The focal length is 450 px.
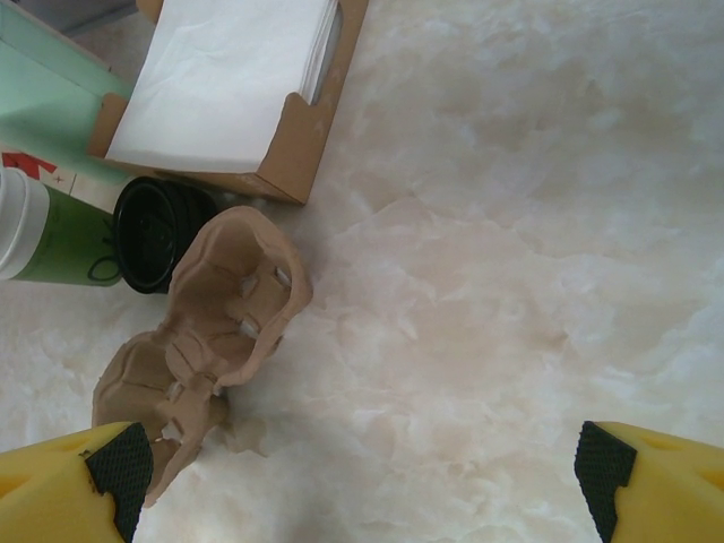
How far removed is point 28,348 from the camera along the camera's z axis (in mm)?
463

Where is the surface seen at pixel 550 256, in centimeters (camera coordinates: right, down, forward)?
(10.7, -1.1, 25.2)

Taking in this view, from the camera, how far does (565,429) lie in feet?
0.758

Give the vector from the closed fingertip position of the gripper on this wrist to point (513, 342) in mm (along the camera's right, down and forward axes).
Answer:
(85, 2, 158)

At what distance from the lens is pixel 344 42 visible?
0.333m

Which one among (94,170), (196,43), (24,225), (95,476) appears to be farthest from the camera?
(94,170)

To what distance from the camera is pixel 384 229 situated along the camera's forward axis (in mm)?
303

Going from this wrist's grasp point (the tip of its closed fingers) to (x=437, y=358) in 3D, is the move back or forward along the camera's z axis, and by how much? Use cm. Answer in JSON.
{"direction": "forward", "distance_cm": 17.6}

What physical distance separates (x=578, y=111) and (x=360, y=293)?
0.174 m

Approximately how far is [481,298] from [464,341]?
27 mm

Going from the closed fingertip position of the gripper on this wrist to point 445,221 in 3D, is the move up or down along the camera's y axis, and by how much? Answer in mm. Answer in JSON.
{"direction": "up", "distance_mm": 71}

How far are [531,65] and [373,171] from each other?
12.1 centimetres

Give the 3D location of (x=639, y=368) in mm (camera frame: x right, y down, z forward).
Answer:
(140, 46, 222)

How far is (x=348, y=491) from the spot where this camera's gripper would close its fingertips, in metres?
0.209

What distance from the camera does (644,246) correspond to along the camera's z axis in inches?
9.13

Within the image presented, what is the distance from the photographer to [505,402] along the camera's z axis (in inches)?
9.72

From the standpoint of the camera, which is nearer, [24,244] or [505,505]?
[505,505]

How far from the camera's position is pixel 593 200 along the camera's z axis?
24.7cm

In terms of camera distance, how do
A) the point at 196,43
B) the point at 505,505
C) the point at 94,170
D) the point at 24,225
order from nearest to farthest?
the point at 505,505 → the point at 24,225 → the point at 196,43 → the point at 94,170

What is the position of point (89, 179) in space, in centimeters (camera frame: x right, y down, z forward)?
(-29.5, -10.5, 47.7)

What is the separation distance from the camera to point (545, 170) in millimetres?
262

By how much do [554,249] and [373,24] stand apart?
0.227 m

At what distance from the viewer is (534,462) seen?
0.234 m

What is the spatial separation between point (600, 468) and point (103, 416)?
0.351 m

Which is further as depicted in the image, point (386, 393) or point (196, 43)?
point (196, 43)

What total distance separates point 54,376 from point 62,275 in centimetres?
14.3

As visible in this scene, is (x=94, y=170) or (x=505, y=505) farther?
(x=94, y=170)
